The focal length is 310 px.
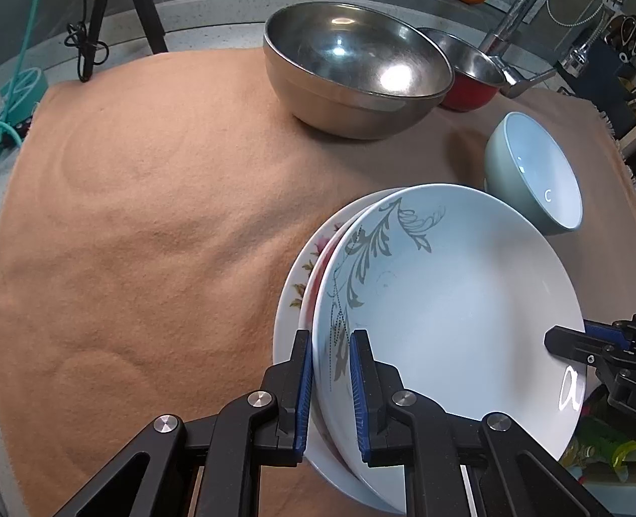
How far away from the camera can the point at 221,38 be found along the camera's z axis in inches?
12.47

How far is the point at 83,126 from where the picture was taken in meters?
0.193

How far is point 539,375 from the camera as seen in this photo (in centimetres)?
15.4

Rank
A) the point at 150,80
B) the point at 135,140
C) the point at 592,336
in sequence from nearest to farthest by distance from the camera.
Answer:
1. the point at 592,336
2. the point at 135,140
3. the point at 150,80

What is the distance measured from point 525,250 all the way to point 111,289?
260 mm

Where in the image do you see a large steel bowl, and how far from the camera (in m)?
[357, 66], 0.224 m

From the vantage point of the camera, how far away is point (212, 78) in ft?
0.768

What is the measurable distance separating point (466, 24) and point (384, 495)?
644 mm

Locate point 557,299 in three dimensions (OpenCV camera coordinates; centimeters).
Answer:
(15.8, 2.7, 15.8)

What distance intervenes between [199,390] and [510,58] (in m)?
0.743

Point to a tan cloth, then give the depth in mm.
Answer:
[137, 227], 173 mm

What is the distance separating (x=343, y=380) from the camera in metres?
0.127

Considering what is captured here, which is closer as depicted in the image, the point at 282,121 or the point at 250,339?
the point at 250,339

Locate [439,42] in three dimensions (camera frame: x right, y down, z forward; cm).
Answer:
(13.3, -24.2, 26.4)

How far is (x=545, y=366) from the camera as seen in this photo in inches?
6.04

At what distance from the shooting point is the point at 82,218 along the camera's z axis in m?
0.167

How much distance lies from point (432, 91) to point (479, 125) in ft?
0.387

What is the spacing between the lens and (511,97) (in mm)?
320

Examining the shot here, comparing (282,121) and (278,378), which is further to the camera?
(282,121)
